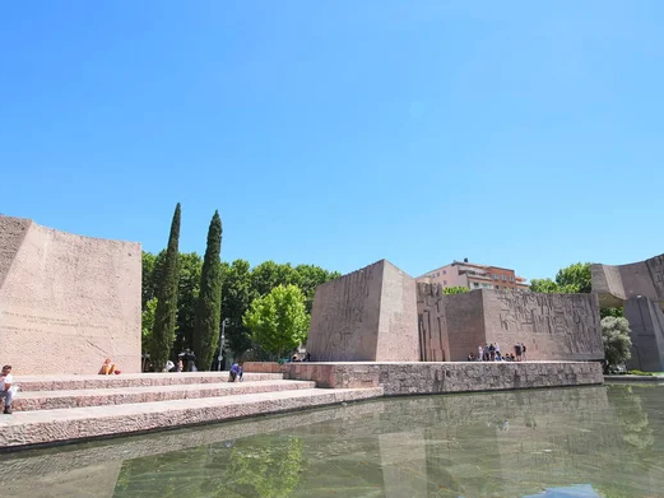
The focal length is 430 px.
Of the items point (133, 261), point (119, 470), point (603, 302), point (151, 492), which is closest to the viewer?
point (151, 492)

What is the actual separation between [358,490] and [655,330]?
2861 cm

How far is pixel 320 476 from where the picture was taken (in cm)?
434

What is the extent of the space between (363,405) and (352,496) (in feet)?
23.6

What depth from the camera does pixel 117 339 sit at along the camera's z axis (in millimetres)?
11643

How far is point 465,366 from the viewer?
14493mm

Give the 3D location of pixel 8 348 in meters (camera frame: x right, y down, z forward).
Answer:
(-7.15, 2.21, 9.66)

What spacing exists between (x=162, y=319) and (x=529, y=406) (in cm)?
1497

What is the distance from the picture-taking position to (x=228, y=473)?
449cm

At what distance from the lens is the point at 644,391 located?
47.1 ft

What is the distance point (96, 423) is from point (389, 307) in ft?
36.0

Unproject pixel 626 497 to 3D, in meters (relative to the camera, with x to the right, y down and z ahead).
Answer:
(2.54, 2.15, 3.63)

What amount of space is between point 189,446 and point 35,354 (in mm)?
6536

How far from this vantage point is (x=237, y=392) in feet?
32.5

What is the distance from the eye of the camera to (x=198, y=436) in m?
6.58

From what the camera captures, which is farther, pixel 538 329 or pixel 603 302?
pixel 603 302

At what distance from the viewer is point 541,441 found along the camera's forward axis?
238 inches

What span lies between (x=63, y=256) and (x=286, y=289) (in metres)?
20.0

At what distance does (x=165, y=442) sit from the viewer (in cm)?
611

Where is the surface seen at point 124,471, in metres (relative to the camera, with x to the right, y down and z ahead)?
(-2.19, 2.35, 4.57)

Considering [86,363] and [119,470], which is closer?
[119,470]

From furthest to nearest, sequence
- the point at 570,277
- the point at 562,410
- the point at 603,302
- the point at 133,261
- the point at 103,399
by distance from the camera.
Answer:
the point at 570,277
the point at 603,302
the point at 133,261
the point at 562,410
the point at 103,399

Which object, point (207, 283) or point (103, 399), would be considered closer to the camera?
point (103, 399)
